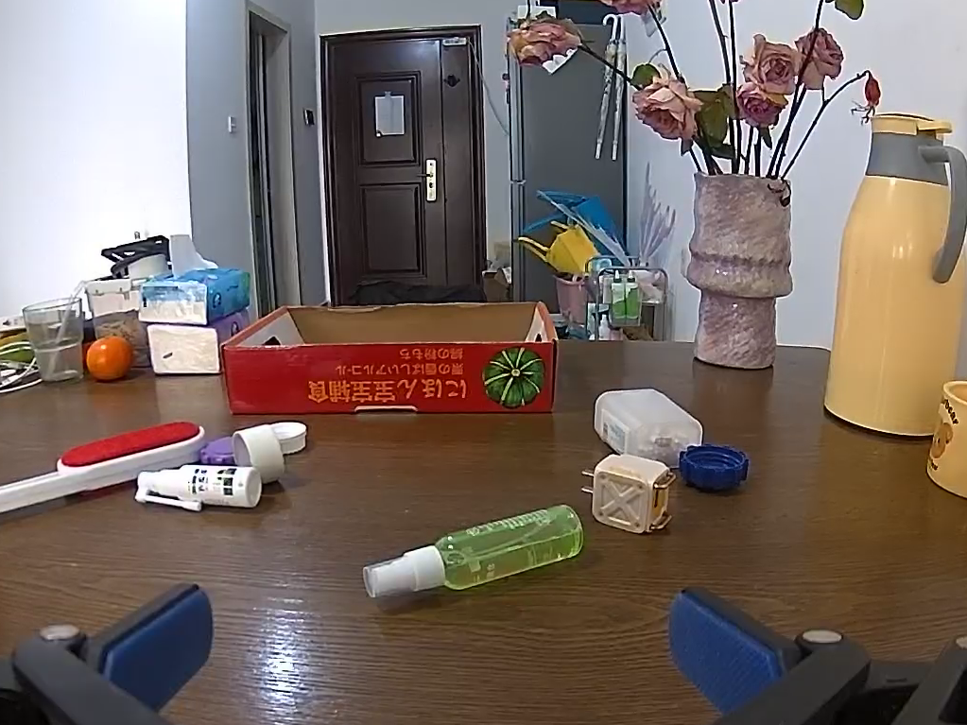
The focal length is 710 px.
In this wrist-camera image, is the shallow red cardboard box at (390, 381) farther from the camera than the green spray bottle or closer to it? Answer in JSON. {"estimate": "farther"}
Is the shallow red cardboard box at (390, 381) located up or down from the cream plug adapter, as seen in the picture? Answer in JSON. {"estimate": "up"}
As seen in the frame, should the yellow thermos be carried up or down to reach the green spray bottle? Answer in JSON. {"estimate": "down"}
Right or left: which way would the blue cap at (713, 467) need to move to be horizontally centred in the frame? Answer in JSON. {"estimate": "left"}
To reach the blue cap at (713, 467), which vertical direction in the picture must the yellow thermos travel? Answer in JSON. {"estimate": "down"}
